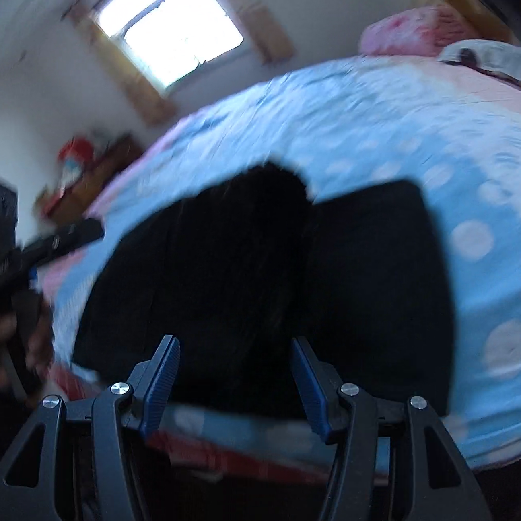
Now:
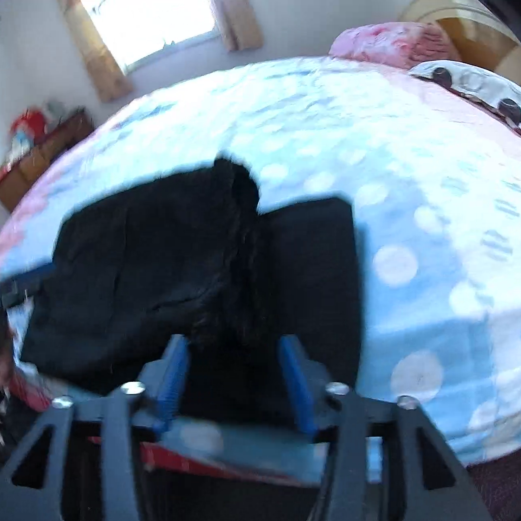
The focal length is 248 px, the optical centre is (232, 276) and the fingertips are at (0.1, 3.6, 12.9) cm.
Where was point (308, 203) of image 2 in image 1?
[380, 188]
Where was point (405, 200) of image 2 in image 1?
[468, 178]
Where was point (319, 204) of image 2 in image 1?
[391, 188]
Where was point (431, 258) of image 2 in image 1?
[503, 229]
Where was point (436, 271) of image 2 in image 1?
[510, 241]
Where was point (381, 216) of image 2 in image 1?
[450, 196]
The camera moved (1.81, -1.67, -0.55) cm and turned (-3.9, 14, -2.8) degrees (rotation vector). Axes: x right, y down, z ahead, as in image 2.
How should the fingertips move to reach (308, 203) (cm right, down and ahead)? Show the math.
Same point in image 1: (380, 188)
Lens distortion: too large to triangulate
Estimated depth ≈ 18.6 cm
Right of the camera ≈ 6.1 cm
Down from the camera ≈ -5.8 cm
Offset = (right, down, depth) - fingertips = (6.1, -5.8, 18.6) - (0.1, 3.6, 12.9) = (6.0, -9.4, 5.7) cm
Would closing now pinch that exact spot? no
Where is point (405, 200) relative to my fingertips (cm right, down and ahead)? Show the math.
Same point in image 1: (468, 178)
Lens distortion: too large to triangulate
Estimated depth ≈ 16.0 cm
Right of the camera ≈ 14.2 cm
Down from the camera ≈ -6.3 cm
Offset = (right, down, depth) - fingertips = (14.2, -6.3, 16.0) - (0.1, 3.6, 12.9) = (14.1, -9.9, 3.1) cm
Would closing now pinch that exact spot? no
